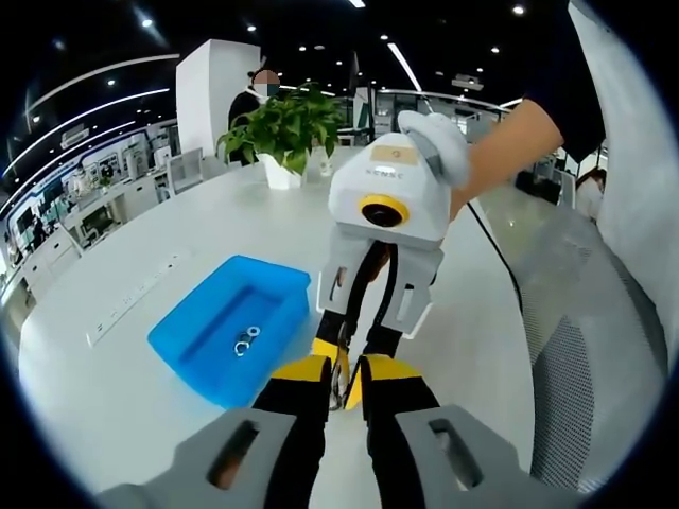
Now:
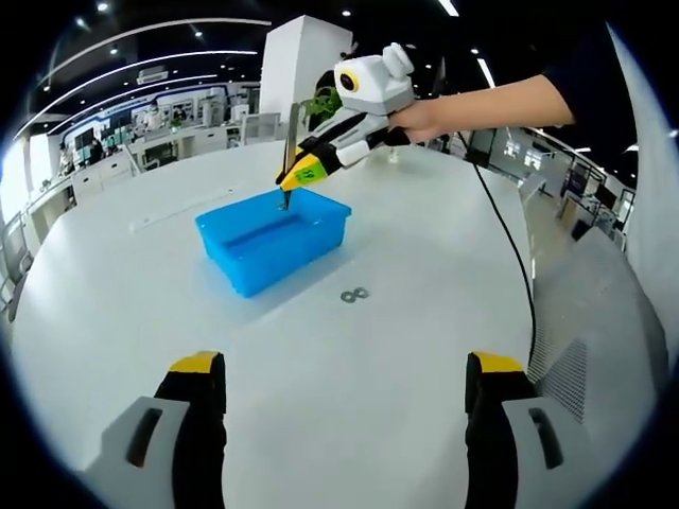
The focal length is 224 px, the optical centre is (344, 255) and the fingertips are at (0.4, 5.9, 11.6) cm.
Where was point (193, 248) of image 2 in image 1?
[157, 360]
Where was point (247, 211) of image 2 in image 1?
[197, 305]
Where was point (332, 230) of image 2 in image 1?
[298, 305]
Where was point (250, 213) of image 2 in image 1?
[201, 305]
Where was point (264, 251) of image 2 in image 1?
[232, 356]
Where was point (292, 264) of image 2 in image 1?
[269, 361]
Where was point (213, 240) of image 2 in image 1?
[171, 357]
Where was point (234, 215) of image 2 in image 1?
[185, 315]
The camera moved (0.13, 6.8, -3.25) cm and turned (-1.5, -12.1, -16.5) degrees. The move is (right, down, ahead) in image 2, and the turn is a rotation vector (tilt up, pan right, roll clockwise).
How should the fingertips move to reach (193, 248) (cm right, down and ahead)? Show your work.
In image 1: (157, 360)
Lens distortion: too large to triangulate
Depth ≈ 26.1 cm
Right of the camera ≈ -20.9 cm
Down from the camera ≈ -1.0 cm
Offset = (right, down, depth) − fingertips = (-20.9, -1.0, 26.1) − (0.4, 5.9, 11.6) = (-21.3, -6.9, 14.5) cm
Between the fingers? no
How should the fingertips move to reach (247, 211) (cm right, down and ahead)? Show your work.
In image 1: (197, 305)
Lens distortion: too large to triangulate
Depth ≈ 28.5 cm
Right of the camera ≈ -13.3 cm
Down from the camera ≈ -6.1 cm
Offset = (right, down, depth) − fingertips = (-13.3, -6.1, 28.5) − (0.4, 5.9, 11.6) = (-13.7, -12.0, 16.9) cm
Between the fingers? no
